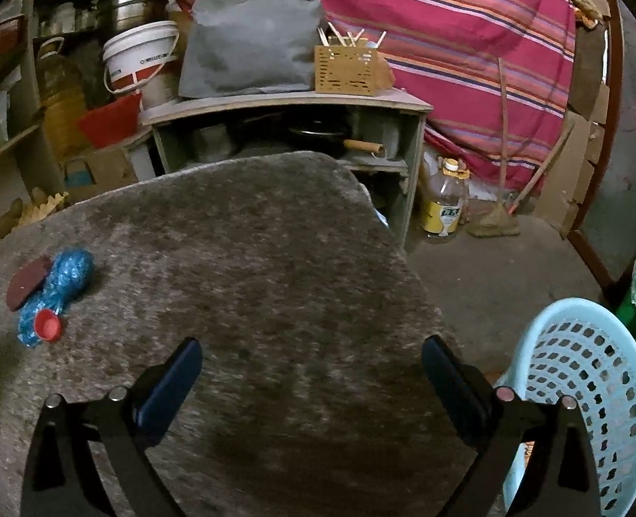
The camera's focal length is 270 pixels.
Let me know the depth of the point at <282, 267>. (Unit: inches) Estimated at 8.4in.
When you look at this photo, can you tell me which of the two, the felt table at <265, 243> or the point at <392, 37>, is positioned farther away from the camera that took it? The point at <392, 37>, by depth.
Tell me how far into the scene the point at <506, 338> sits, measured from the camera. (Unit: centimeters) It's 69.3cm away.
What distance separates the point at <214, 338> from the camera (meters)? About 0.166m.
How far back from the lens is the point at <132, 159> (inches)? 20.9in or so.
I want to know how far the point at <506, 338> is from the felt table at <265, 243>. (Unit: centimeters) 85.4cm or so.
